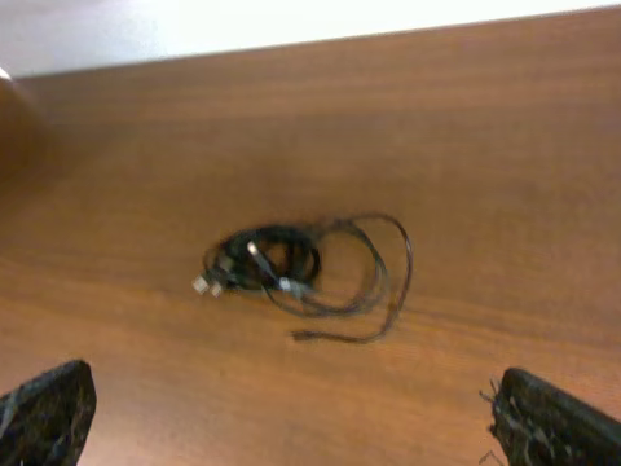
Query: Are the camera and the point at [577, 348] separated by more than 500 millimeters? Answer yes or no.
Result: No
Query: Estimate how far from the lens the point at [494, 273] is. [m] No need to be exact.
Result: 0.39 meters
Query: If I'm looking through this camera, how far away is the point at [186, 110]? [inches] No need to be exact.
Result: 26 inches
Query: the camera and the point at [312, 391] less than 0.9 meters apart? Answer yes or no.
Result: Yes
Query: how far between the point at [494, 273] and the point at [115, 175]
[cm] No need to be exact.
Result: 54 centimeters
